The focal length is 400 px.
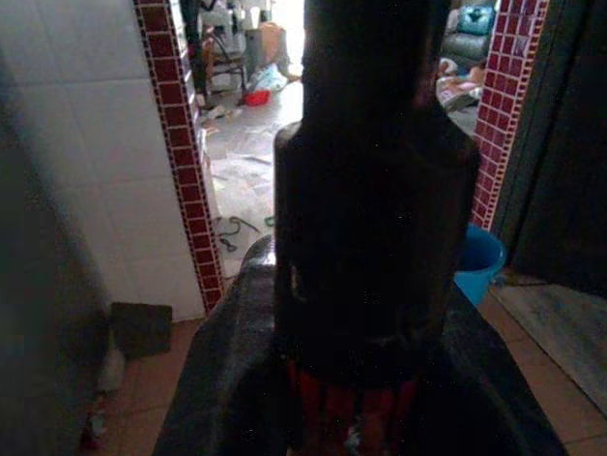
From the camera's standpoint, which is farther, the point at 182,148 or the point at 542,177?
the point at 542,177

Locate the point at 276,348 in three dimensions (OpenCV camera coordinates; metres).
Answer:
(-0.004, 0.018, 0.061)

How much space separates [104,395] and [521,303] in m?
1.228

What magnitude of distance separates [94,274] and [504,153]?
3.972ft

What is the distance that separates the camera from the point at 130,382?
1053mm

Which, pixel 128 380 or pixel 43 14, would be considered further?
pixel 128 380

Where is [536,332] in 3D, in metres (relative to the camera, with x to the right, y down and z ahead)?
(0.675, 0.301, 1.134)

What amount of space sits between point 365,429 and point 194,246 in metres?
1.066

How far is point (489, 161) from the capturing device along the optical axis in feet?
3.980

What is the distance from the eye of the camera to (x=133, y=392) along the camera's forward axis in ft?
3.371

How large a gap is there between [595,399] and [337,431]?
1.205 meters

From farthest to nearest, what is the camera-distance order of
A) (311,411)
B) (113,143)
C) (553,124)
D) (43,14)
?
(553,124) > (113,143) > (43,14) > (311,411)

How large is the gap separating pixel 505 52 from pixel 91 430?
1436 mm

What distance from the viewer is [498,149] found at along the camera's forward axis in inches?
45.88

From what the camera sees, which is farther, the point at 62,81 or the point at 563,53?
the point at 563,53

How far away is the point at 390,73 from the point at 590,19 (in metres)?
1.218

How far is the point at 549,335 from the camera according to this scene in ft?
3.681

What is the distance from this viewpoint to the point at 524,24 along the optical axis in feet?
3.296

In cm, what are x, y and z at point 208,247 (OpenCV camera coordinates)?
(-26.2, 5.2, 108.9)

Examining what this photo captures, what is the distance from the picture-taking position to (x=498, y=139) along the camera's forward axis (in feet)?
3.806

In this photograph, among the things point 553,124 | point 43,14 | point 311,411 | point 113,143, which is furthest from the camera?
point 553,124

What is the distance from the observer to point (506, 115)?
3.638 ft

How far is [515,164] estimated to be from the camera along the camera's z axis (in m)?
1.155
